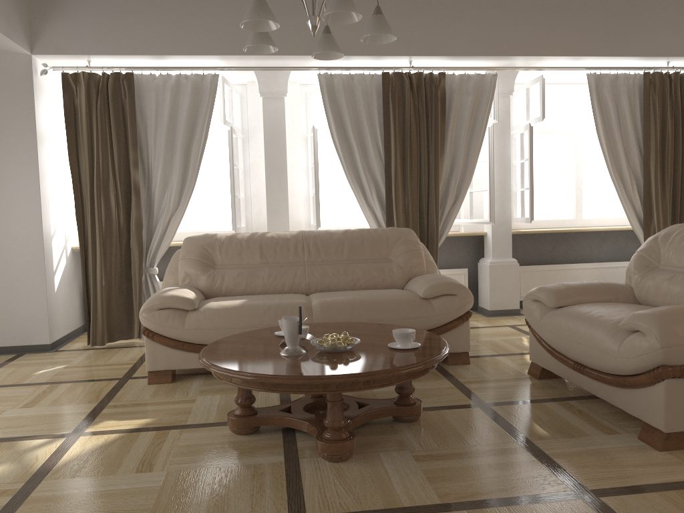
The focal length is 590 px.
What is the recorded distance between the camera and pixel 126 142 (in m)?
4.82

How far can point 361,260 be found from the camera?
4346 mm

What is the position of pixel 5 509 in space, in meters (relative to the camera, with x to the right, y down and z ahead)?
(-1.18, 0.89, 2.08)

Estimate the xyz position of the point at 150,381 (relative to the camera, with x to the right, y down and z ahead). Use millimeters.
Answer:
(-1174, 768, 3634)

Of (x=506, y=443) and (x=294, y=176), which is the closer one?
(x=506, y=443)

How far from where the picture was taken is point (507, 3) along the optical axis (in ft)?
16.3

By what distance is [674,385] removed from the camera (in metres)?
2.38

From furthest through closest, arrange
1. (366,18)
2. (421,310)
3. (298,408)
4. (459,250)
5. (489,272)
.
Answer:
(459,250), (489,272), (366,18), (421,310), (298,408)

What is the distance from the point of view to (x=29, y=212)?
460cm

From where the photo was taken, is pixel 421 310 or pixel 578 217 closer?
pixel 421 310

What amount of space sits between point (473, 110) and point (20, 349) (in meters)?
4.24

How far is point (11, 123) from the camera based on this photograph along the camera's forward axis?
455cm

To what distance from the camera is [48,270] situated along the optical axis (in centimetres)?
471

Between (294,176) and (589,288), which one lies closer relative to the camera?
(589,288)

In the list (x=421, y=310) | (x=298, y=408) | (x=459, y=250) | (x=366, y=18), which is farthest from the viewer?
(x=459, y=250)

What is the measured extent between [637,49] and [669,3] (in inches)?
19.5

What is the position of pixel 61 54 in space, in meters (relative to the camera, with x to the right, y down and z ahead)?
(-2.16, -1.56, 4.56)

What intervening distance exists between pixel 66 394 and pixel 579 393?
9.57 feet

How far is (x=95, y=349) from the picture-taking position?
4.70m

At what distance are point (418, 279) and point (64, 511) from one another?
265cm

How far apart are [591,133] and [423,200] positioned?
2.35 meters

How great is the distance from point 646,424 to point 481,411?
745 mm

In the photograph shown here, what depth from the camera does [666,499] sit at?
2009 millimetres
